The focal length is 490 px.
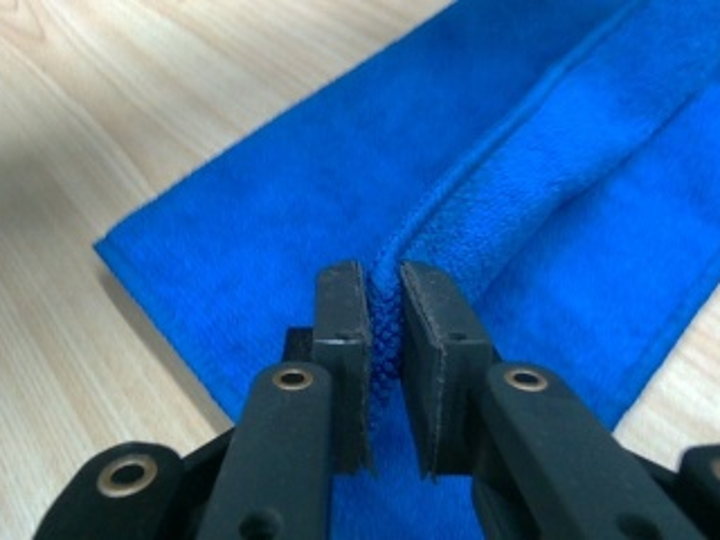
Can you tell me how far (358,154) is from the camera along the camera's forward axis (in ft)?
0.624

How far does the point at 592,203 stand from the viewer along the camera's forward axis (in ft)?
0.561

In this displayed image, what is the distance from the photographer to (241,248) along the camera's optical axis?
16.9 cm

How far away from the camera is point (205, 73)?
0.736 feet

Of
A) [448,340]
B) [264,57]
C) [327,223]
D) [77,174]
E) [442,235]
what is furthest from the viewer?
[264,57]

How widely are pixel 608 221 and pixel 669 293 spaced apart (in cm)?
3.0

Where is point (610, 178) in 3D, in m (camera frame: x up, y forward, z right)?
(0.032, 0.176, 0.088)

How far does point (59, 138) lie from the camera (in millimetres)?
207

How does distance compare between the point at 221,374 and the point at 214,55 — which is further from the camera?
the point at 214,55

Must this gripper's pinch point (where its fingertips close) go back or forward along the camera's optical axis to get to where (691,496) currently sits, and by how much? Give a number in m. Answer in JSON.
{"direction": "back", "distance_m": 0.058}

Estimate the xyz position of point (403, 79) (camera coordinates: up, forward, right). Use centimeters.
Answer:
(8.2, 21.1, 1.9)

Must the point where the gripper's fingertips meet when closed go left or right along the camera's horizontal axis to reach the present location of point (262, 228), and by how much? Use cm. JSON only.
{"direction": "left", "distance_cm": 3.8}

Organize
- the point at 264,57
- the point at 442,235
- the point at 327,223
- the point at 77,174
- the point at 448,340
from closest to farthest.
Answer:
the point at 448,340, the point at 442,235, the point at 327,223, the point at 77,174, the point at 264,57

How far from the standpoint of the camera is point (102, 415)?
0.467ft

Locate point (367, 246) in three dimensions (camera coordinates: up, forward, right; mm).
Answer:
(8, 167, 2)

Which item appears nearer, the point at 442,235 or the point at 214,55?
the point at 442,235

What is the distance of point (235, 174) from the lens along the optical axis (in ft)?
0.615

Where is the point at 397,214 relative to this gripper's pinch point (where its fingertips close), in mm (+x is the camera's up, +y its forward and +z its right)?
(26, 60, 9)

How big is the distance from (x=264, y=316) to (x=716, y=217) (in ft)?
0.499

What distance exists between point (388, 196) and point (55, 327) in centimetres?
12.3

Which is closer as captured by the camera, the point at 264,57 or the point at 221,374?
the point at 221,374

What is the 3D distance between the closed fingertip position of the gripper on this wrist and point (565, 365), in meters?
0.058

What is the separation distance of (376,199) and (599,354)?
0.286ft

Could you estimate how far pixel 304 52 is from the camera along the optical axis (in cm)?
22.7

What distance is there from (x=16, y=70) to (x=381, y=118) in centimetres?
18.8

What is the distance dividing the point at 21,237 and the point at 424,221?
0.500ft

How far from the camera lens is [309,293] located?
0.518 feet
